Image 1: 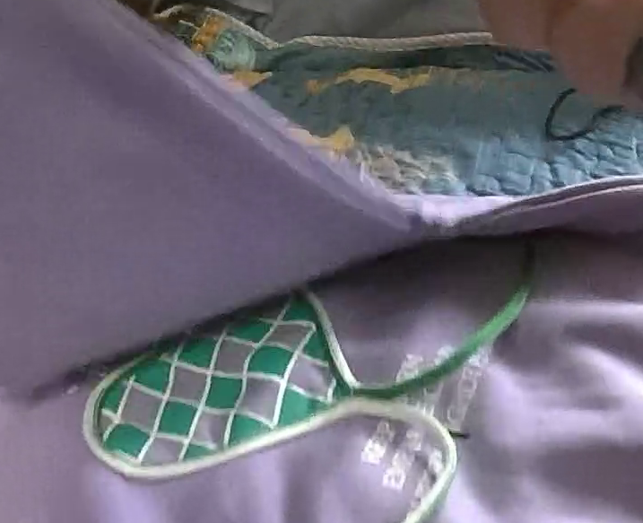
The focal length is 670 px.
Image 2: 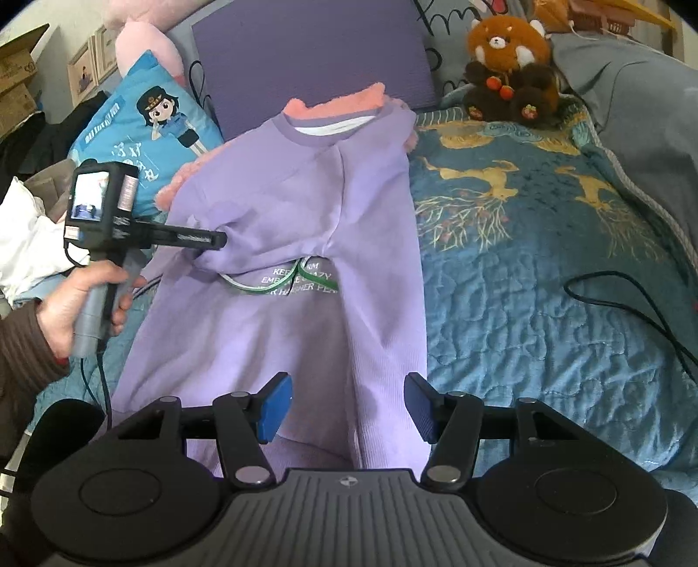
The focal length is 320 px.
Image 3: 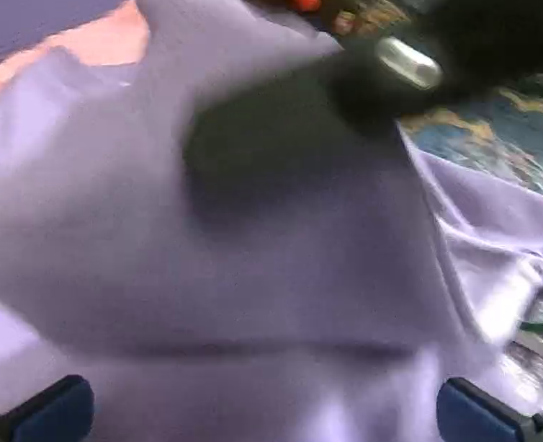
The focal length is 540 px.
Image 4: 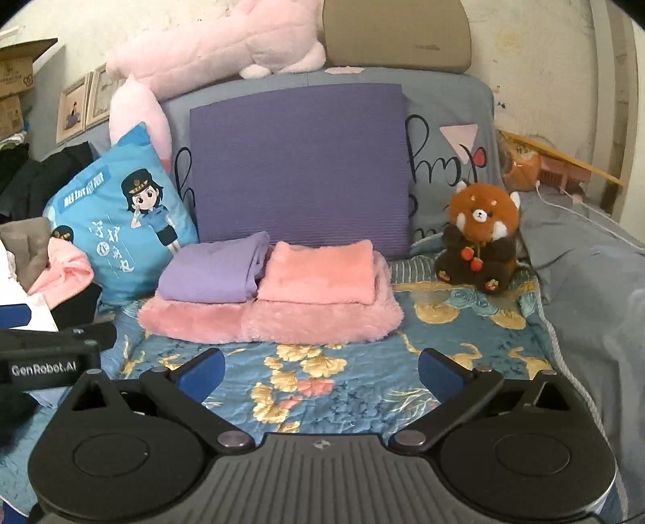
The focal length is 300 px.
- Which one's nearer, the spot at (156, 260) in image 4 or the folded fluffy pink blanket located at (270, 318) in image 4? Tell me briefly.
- The folded fluffy pink blanket located at (270, 318) in image 4 is the nearer one.
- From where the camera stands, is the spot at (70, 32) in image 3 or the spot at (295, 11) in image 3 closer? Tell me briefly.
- Closer: the spot at (70, 32) in image 3
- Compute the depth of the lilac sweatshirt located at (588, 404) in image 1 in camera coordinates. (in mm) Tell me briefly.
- Approximately 220mm.
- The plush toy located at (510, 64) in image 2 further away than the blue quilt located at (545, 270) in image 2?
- yes
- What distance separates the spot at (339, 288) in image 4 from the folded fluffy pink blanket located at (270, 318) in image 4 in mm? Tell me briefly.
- Best guess: 113mm.
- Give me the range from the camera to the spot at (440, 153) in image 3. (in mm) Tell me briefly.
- It's roughly 343mm from the lens.
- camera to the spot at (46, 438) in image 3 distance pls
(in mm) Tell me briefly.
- I'd estimate 101mm.
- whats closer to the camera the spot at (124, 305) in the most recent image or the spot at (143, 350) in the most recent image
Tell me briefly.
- The spot at (143, 350) in the most recent image is the nearer one.
